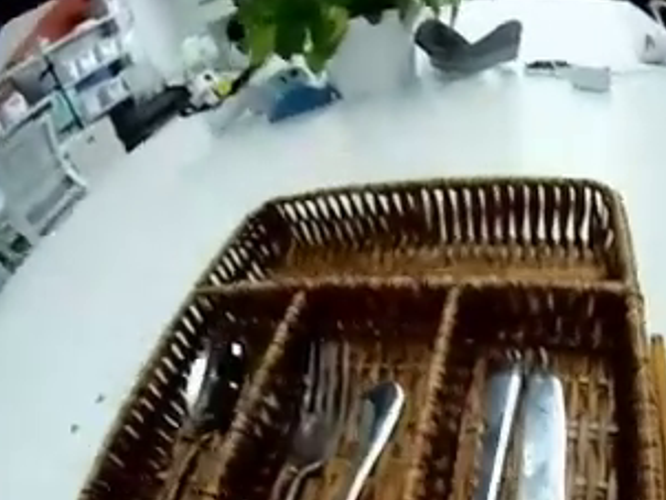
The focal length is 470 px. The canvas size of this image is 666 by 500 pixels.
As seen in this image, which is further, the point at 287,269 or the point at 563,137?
the point at 563,137

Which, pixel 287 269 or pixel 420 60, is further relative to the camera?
pixel 420 60

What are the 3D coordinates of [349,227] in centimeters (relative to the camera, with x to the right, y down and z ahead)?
(1.2, -1.6, 34.6)

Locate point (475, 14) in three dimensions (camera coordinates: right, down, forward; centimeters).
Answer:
(35.1, -72.1, 121.6)

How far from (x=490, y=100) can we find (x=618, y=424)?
1.557 ft

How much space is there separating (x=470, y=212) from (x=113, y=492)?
0.274 metres

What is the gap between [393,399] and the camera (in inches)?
8.76

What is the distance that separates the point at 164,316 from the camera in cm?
39.2

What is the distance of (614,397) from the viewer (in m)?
0.178

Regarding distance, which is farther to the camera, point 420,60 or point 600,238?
point 420,60

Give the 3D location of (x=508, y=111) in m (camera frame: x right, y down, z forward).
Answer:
(0.190, -0.172, 0.506)

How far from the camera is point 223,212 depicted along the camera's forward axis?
1.686 ft

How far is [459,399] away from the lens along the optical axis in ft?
0.669

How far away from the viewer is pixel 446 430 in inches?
7.43

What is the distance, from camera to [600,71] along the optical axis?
19.68 inches

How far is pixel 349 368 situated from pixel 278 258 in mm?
142

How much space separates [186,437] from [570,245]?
0.267 m

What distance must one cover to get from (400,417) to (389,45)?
587 millimetres

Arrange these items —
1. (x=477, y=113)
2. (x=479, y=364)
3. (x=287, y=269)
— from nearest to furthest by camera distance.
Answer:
(x=479, y=364) → (x=287, y=269) → (x=477, y=113)

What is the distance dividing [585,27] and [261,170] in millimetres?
796

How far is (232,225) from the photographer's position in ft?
1.556

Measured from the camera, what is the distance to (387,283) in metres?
0.238

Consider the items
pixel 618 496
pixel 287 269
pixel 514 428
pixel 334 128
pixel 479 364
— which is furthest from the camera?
pixel 334 128
